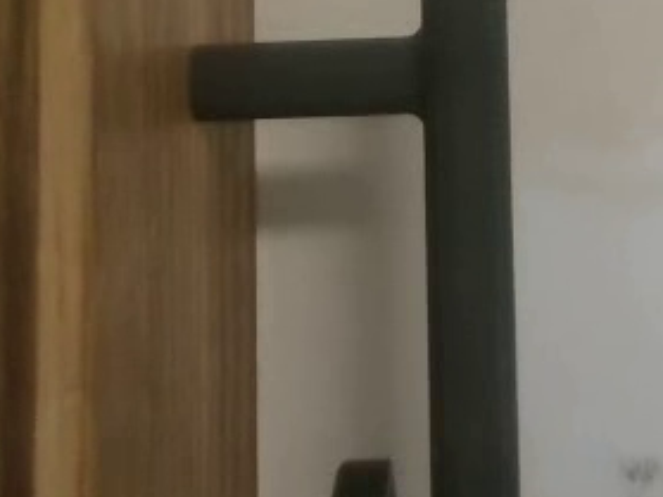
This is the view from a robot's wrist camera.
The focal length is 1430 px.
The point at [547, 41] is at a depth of 31.0 centimetres.
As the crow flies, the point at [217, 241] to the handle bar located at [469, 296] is 6.1 centimetres.
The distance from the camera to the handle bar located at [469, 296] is 23.0 centimetres.
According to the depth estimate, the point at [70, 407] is 18.9 centimetres from the camera.
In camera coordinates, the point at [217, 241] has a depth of 27.2 centimetres.
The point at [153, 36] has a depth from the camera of 23.3 centimetres.
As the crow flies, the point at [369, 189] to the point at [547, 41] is 5.1 centimetres.
